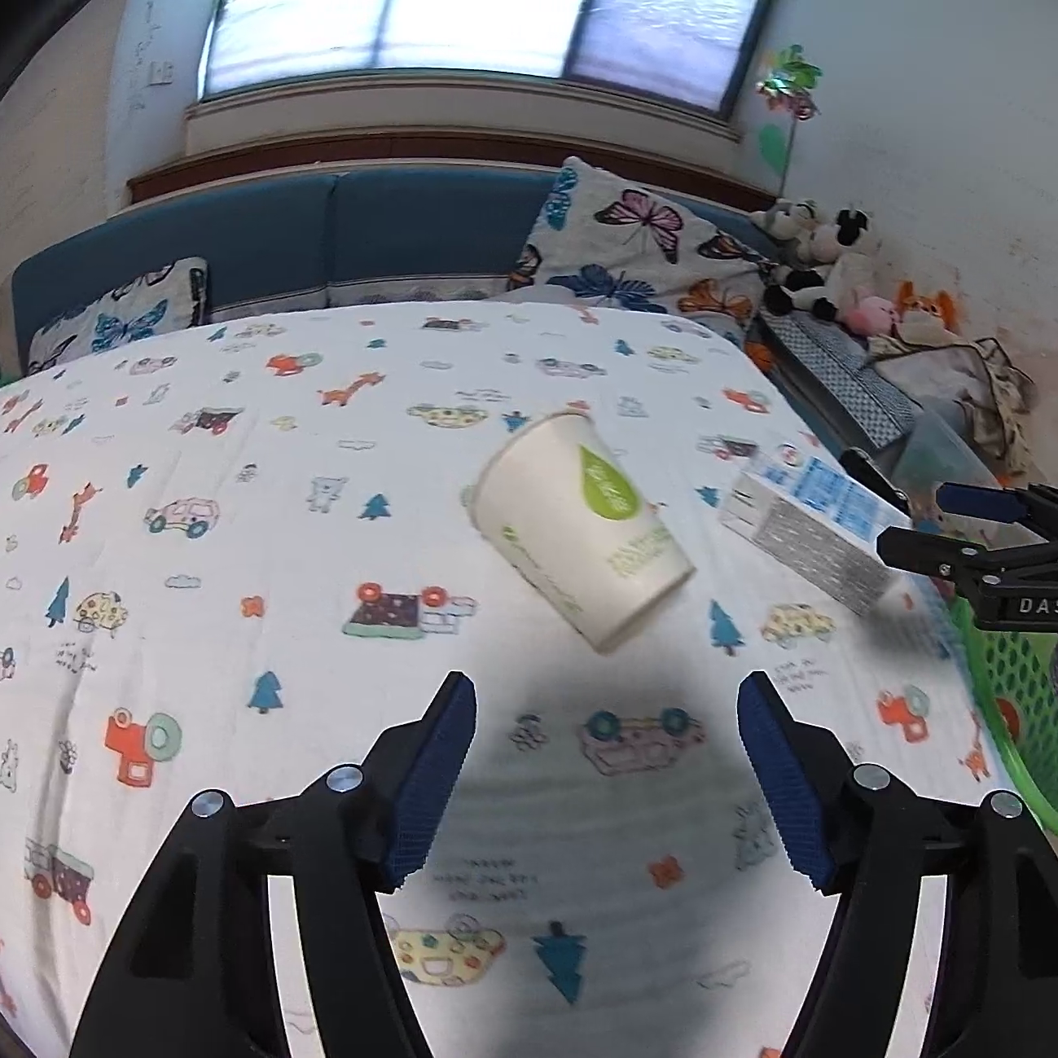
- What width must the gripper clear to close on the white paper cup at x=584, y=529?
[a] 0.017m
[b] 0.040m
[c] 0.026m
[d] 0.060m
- [d]
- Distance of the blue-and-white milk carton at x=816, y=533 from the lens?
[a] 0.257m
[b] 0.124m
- [a]
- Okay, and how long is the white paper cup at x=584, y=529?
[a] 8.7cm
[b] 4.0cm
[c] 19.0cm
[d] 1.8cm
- [a]
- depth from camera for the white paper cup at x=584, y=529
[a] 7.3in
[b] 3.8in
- [a]
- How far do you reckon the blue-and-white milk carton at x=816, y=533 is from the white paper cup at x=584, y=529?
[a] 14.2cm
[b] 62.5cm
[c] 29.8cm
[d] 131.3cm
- [a]
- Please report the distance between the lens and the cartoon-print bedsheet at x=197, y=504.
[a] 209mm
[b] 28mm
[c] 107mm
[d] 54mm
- [a]
